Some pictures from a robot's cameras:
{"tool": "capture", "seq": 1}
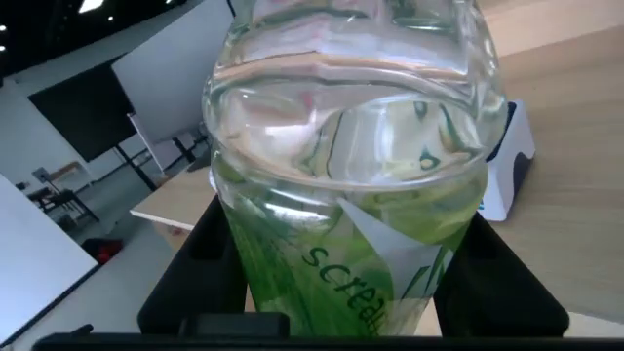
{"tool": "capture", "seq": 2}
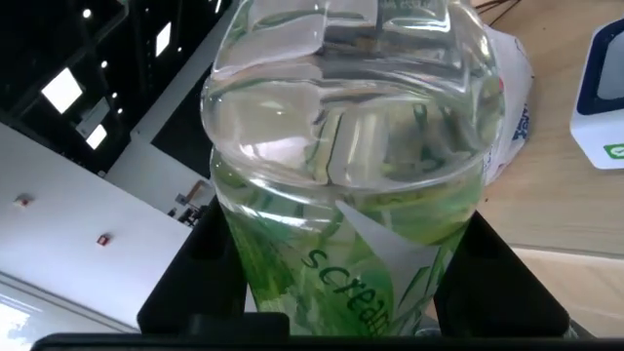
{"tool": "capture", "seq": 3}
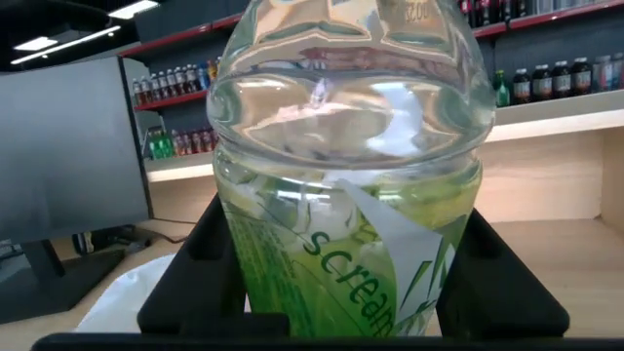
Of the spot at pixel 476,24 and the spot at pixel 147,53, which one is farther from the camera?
The spot at pixel 147,53
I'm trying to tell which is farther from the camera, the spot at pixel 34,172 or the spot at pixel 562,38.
The spot at pixel 562,38
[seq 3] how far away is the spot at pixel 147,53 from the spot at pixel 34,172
185.1 centimeters
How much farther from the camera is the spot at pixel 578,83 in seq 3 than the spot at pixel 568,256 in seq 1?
124.6 centimeters
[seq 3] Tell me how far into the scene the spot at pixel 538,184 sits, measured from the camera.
48.6 centimeters
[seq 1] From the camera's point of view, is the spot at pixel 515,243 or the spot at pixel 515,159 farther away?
The spot at pixel 515,159
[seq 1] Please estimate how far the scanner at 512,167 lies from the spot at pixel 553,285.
12.7 centimeters
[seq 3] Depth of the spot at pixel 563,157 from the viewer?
46.0 centimeters
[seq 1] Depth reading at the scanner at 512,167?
32.3 centimeters
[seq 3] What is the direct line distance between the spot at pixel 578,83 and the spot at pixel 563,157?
143.7 centimeters
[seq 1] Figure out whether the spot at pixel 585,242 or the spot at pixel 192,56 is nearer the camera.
The spot at pixel 585,242
